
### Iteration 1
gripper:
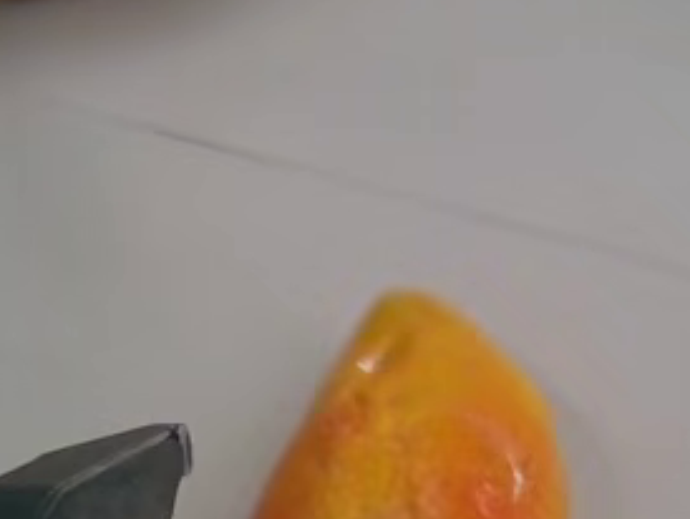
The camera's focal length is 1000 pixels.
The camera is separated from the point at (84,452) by 8.5 cm.
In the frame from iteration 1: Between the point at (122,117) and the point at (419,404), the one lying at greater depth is the point at (122,117).
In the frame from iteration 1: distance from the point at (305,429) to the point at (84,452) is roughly 9.5 cm

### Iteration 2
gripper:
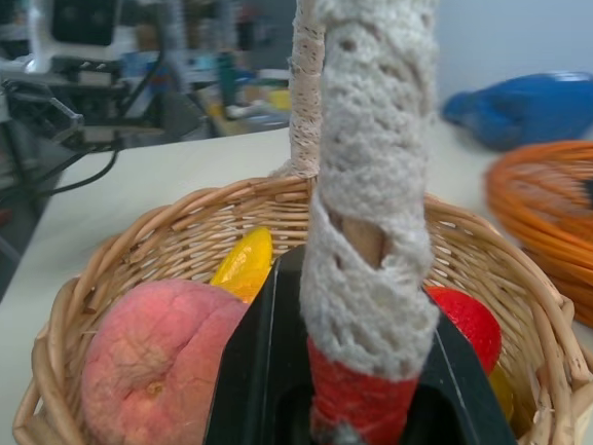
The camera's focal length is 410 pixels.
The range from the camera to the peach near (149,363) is 12.5 cm.
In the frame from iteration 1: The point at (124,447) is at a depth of 8.8 cm.
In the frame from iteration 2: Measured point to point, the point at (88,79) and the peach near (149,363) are 20.3 cm apart.
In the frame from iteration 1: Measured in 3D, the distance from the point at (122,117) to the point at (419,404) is 14.0 cm.
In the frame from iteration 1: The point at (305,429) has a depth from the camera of 17.8 cm.
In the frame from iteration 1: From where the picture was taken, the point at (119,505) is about 8.4 cm away.
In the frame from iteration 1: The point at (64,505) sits 7.4 cm from the camera.
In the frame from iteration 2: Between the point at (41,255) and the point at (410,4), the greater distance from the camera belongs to the point at (41,255).
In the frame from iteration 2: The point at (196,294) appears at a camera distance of 13.9 cm.
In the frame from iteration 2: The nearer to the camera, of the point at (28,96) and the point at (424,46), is the point at (424,46).
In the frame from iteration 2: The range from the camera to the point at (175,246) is 23.0 cm.
